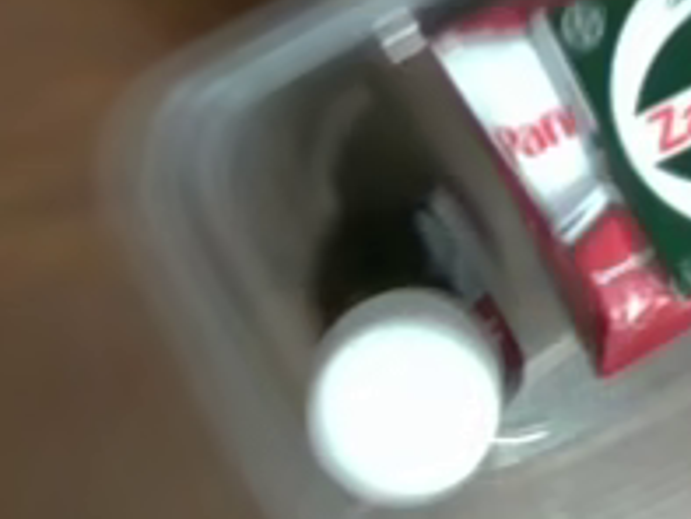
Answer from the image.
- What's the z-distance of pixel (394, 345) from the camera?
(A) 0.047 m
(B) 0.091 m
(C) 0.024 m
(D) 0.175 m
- (D) 0.175 m
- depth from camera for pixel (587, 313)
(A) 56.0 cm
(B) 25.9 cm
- (B) 25.9 cm
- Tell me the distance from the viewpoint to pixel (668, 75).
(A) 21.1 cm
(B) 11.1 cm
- (A) 21.1 cm
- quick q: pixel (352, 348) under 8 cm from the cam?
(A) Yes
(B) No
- (B) No
